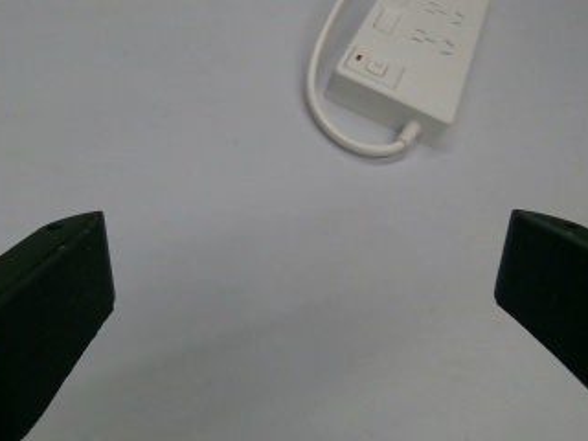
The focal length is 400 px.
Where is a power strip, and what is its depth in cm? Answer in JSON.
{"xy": [403, 67], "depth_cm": 27.6}
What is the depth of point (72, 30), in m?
0.28
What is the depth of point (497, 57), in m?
0.34
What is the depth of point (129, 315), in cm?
18.9
